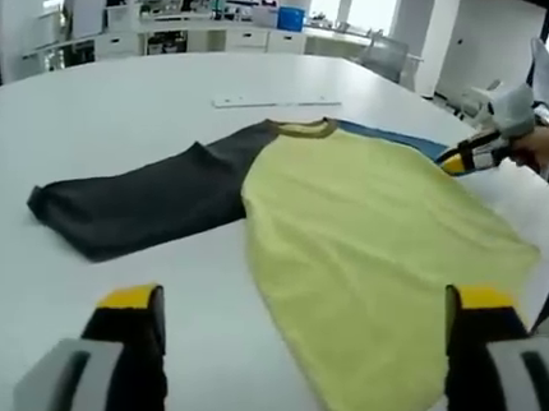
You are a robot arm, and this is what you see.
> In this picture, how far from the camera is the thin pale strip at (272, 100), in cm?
55.7 cm
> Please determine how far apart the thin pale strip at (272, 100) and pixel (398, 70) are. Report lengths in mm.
2444 mm
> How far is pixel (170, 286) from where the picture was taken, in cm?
20.8 cm
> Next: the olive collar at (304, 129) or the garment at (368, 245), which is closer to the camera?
the garment
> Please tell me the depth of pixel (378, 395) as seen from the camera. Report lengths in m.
0.149 m
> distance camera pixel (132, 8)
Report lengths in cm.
153.4 cm
